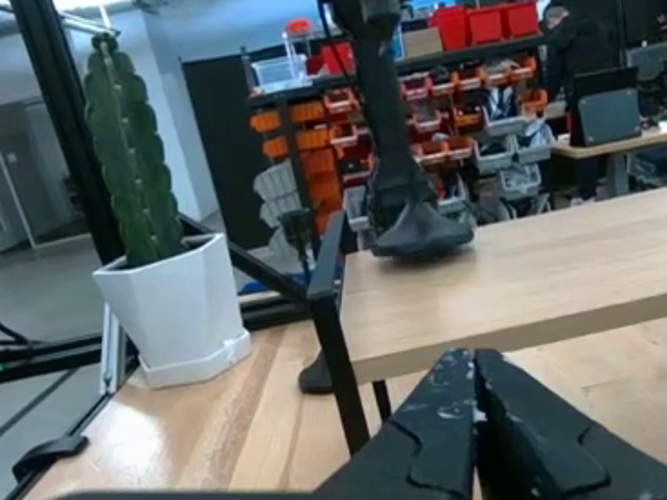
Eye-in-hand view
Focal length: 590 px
[request] Depth estimate for the surface at (x=59, y=99), please. Measure in inches. Round it. Format: JSON
[reply] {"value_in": 29}
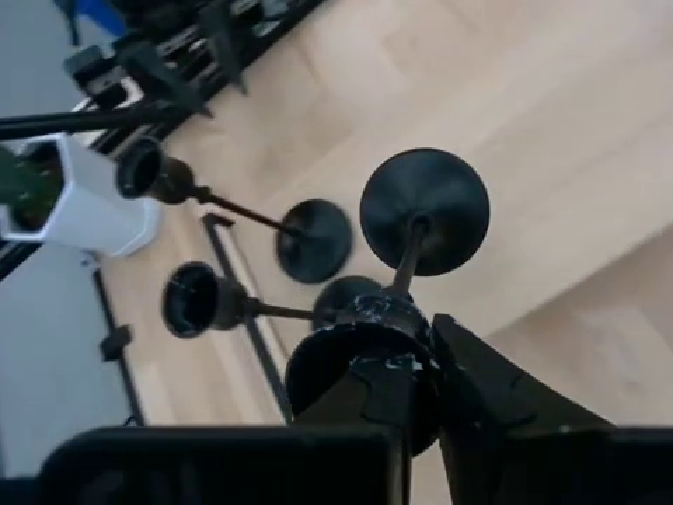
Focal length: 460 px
[request] Depth estimate for the surface at (x=46, y=35), please. Measure in inches. Round it. Format: JSON
[reply] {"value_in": 98}
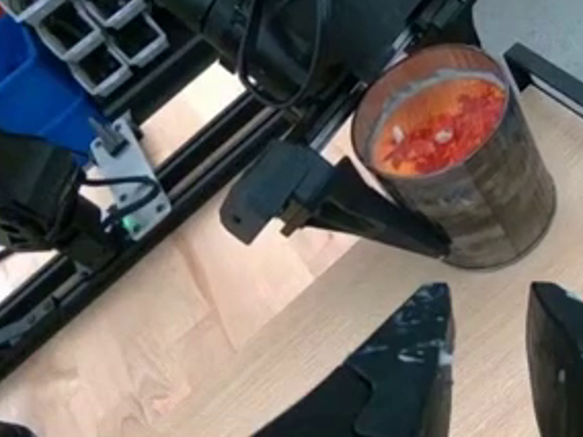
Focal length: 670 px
[request] Depth estimate for the surface at (x=239, y=115), please. Measure in inches. Round it. Format: JSON
[reply] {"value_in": 29}
